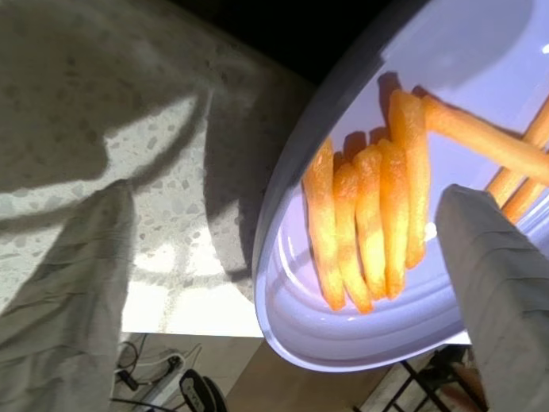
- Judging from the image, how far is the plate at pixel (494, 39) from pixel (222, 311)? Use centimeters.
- 13.0 centimetres
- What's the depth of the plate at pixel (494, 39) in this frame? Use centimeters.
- 17.3 centimetres
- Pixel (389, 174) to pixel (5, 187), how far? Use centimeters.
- 11.2 centimetres
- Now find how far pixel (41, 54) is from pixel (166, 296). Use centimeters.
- 8.9 centimetres
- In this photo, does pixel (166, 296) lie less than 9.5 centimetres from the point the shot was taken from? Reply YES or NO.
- NO
